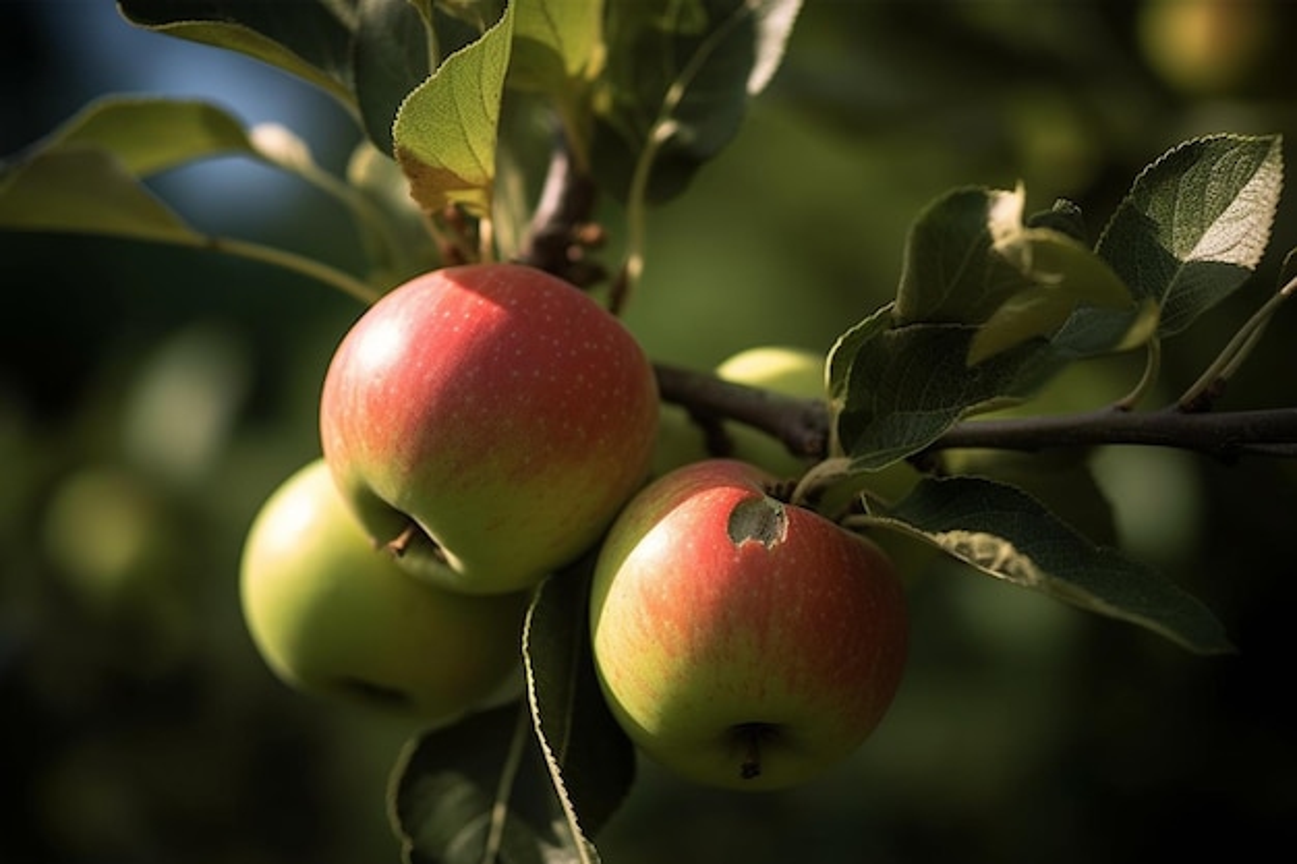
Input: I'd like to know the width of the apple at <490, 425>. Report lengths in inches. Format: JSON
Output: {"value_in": 2.8}
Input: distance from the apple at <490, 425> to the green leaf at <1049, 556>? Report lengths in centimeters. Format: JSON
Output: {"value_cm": 12.4}
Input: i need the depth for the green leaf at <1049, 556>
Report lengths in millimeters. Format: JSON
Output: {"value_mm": 455}
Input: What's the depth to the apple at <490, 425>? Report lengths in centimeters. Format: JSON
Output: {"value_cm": 50.2}
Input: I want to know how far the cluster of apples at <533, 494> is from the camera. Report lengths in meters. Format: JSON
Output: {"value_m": 0.509}
